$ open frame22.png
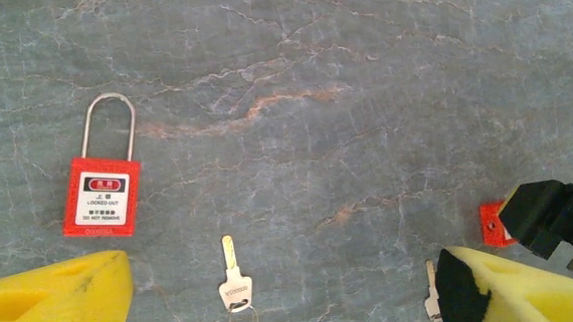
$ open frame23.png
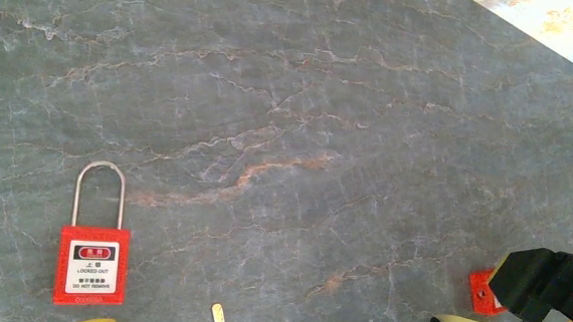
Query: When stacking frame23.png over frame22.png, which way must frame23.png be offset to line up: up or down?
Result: Up.
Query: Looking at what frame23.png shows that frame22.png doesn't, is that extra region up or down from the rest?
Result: Up.
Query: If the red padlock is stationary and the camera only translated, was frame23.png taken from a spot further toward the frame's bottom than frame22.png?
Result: No.
